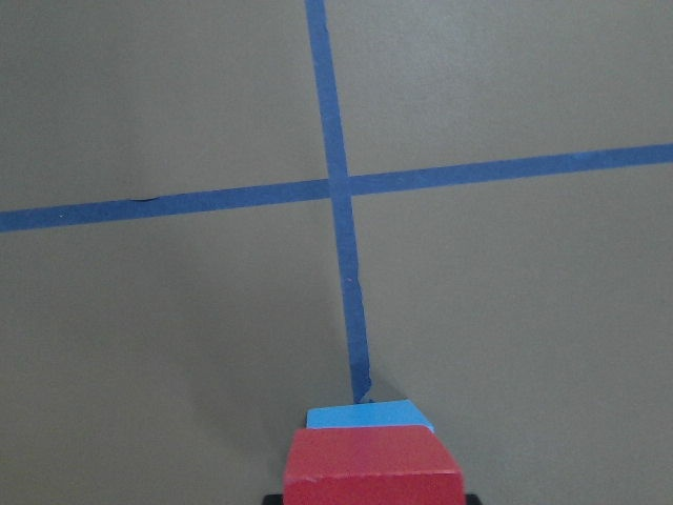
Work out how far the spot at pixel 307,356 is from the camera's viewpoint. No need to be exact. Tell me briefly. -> Approximately 24 cm.
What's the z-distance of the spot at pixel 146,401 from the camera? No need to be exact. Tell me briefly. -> Depth: 23 cm.
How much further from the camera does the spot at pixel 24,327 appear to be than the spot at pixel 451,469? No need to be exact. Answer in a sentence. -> The spot at pixel 24,327 is farther by 9 cm.
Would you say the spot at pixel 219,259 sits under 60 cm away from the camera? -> Yes
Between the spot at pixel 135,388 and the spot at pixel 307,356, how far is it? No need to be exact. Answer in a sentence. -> It's about 8 cm.
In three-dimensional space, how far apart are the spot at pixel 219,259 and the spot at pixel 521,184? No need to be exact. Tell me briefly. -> Roughly 16 cm.
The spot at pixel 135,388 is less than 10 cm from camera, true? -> No
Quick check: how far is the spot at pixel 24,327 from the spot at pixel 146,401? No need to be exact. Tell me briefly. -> 7 cm or so.
